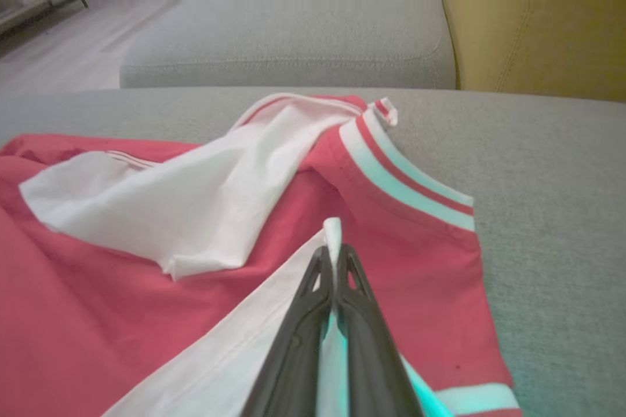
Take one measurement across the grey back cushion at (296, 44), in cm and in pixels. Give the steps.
True size: about 51.7 cm
Endpoints: (131, 44), (451, 44)
Size in the image = 451 - 131 = 320 px
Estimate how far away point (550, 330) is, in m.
0.121
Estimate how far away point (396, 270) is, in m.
0.130
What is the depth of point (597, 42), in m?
0.275
